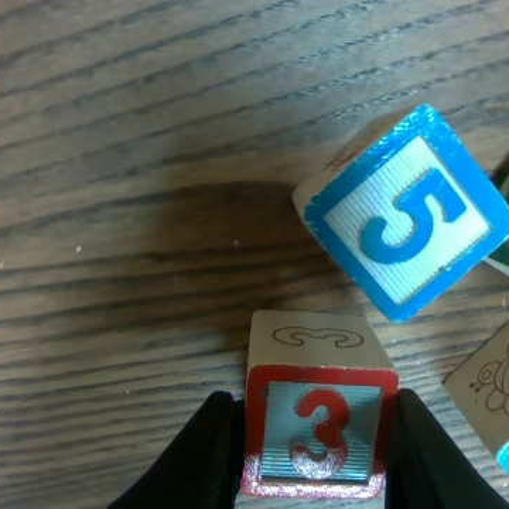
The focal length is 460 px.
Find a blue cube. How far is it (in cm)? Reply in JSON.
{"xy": [403, 209], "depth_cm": 8.2}
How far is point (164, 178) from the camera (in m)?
0.11
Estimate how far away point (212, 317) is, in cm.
11.6
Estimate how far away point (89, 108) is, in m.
0.10
